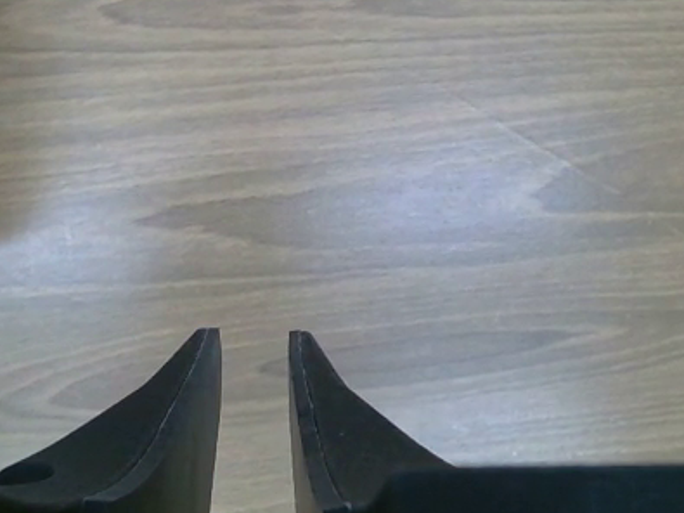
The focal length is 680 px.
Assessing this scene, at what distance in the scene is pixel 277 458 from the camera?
0.319 meters

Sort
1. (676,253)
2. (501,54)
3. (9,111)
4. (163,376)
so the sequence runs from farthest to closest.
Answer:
1. (676,253)
2. (501,54)
3. (9,111)
4. (163,376)

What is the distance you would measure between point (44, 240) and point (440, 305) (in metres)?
0.187

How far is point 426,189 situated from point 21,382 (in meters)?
0.207

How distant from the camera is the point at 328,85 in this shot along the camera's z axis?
12.43 inches

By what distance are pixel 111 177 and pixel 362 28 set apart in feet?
0.442

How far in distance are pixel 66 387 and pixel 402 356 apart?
15.7cm

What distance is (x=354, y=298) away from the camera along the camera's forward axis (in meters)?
0.324

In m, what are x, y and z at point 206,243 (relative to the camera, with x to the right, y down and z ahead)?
(-0.062, -0.006, 0.306)

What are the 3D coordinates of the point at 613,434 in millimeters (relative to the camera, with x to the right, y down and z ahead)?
(139, 91, 359)

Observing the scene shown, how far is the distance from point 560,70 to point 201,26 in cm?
17.5

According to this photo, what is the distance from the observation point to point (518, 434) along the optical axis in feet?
1.137

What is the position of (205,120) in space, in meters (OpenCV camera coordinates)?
(-0.062, -0.062, 0.304)

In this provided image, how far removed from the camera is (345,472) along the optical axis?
2.93 inches

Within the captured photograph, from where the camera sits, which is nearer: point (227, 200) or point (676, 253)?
point (227, 200)

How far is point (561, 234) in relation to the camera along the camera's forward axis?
13.64 inches

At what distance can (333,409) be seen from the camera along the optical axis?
9.7 cm

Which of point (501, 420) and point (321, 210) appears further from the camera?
point (501, 420)

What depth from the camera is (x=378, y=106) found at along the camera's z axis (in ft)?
1.055

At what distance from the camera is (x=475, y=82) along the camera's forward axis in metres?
0.332

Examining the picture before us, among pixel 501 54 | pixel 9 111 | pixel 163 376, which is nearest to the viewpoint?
pixel 163 376

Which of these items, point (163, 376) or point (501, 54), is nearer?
point (163, 376)

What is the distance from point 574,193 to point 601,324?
6.8 centimetres
